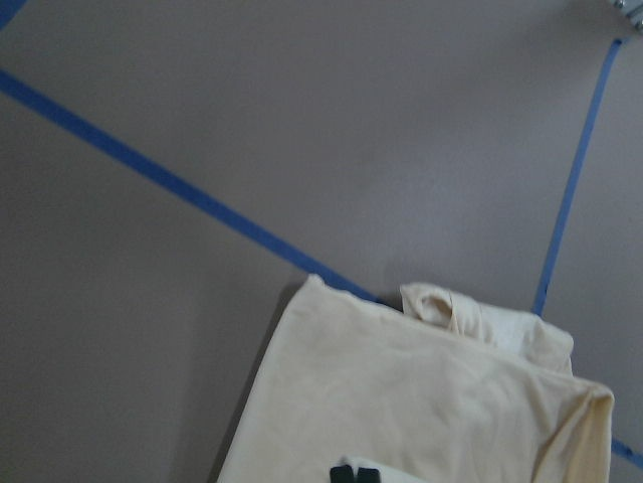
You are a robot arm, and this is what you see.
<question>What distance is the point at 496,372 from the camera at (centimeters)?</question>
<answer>That's 33.3 centimeters.</answer>
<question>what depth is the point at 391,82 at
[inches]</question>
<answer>It's 13.5 inches away.</answer>
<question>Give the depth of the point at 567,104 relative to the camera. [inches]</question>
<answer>About 16.1 inches.</answer>
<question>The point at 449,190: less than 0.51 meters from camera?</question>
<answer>Yes.</answer>
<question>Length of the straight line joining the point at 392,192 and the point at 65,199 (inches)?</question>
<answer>My estimate is 8.0 inches.</answer>
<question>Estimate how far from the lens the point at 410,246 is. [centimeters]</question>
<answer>It's about 32.7 centimeters away.</answer>
